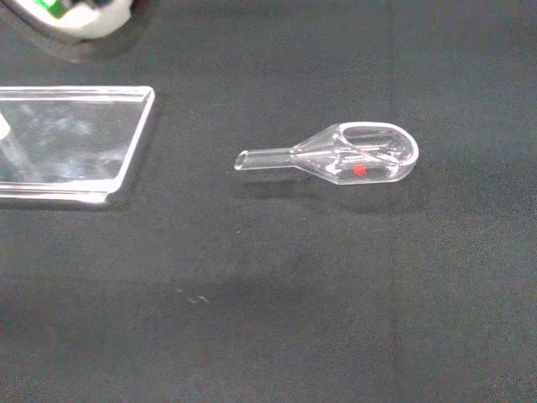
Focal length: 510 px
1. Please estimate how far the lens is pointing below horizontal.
52 degrees
